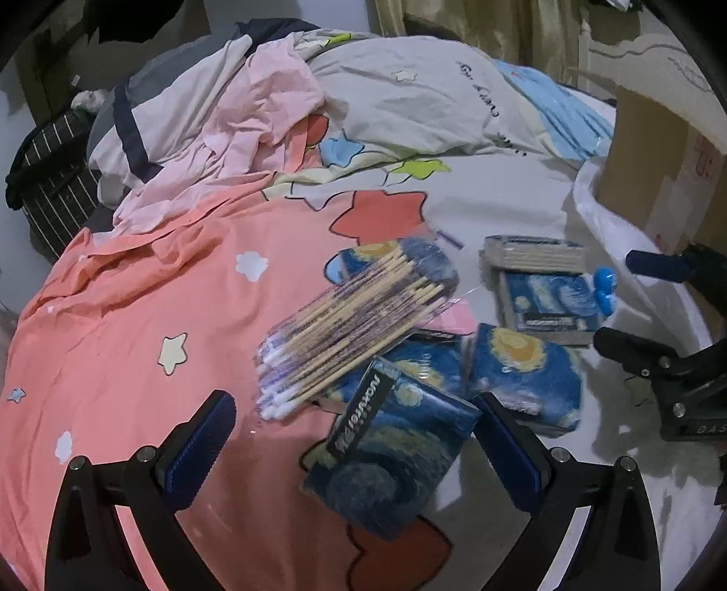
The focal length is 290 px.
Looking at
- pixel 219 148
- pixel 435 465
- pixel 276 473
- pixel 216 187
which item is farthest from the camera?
pixel 219 148

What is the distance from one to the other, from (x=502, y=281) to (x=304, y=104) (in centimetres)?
29.4

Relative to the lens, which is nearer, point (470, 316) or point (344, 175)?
point (470, 316)

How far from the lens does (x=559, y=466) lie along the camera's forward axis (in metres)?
0.06

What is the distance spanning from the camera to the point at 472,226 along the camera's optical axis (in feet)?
0.71

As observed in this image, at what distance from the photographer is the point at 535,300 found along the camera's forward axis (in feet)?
0.46

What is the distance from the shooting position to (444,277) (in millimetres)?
159

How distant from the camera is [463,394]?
0.11 meters

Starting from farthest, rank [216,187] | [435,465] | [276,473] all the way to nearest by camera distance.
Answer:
1. [216,187]
2. [276,473]
3. [435,465]

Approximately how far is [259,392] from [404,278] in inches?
3.78

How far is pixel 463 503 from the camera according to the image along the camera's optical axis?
96 mm

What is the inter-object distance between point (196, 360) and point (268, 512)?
102mm

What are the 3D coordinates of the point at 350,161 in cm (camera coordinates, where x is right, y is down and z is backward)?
(-1.3, -15.0, -29.3)

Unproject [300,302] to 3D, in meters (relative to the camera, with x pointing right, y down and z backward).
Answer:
(-0.041, 0.004, -0.182)

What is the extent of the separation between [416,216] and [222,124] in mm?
300

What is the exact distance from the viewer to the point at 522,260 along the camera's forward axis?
0.15 meters

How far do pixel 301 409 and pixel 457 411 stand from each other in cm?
8.1

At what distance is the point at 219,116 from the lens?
0.975ft

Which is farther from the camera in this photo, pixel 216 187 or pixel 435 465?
pixel 216 187

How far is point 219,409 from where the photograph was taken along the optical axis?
8.8 cm

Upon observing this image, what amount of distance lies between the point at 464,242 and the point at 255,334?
16.3 cm

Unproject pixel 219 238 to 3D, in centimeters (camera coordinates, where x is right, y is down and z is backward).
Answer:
(-12.4, -5.1, -22.3)

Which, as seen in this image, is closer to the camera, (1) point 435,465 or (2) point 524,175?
(1) point 435,465
